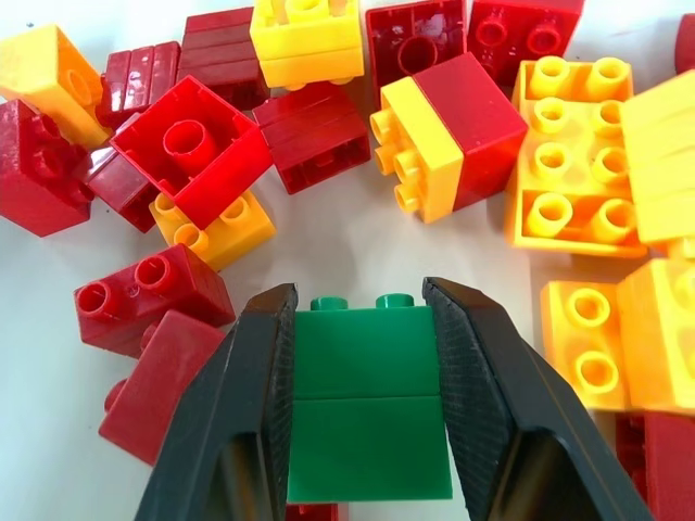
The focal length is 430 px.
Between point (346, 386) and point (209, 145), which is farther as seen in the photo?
point (209, 145)

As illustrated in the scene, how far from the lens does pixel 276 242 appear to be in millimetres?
140

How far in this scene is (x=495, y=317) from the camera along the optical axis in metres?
0.074

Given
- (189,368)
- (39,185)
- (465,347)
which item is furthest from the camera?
(39,185)

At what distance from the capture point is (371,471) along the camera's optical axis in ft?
0.276

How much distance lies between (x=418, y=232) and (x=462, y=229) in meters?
0.013

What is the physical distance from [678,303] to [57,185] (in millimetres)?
169

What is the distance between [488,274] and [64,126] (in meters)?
0.146

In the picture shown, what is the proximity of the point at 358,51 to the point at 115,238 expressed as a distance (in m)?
0.101

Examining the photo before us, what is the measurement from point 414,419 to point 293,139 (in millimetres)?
91

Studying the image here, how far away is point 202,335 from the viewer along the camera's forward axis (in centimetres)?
10.0

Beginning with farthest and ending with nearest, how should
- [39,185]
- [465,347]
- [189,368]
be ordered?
[39,185] → [189,368] → [465,347]

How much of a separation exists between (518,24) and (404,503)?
144mm

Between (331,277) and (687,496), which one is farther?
(331,277)

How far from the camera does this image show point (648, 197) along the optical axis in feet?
0.341

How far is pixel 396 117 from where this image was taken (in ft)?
0.392

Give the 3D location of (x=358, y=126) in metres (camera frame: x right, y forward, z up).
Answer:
(0.006, 0.134, 0.042)

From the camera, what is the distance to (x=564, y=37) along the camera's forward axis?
0.133 metres

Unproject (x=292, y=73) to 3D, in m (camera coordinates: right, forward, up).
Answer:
(-0.015, 0.134, 0.059)

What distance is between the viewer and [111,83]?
0.493ft

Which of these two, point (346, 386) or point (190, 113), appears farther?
point (190, 113)

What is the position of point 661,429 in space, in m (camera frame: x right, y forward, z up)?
(0.068, 0.090, -0.036)

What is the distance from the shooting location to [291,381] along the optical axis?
3.49 inches
